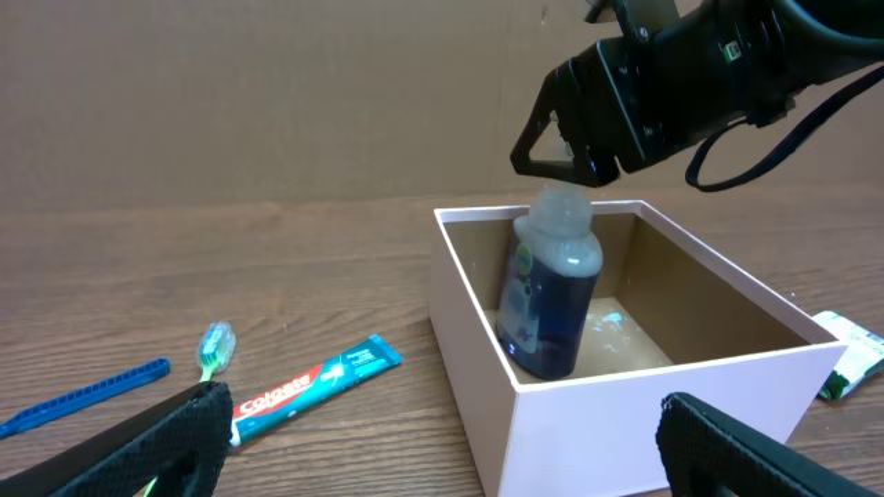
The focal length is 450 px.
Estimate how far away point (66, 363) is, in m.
0.33
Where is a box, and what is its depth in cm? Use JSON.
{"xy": [713, 340], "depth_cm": 29.7}
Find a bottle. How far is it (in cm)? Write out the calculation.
Pixel: (554, 267)
Opposite edges: (506, 273), (593, 288)
Size in pixels = sqrt((593 - 506)^2 + (288 - 273)^2) = 88 px
Actual size ≈ 6.1 cm
Distance from the camera = focal length * actual size / size in pixels = 450 * 6.1 / 88 = 31.2 cm
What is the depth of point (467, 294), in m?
0.26
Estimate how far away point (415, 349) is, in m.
0.36
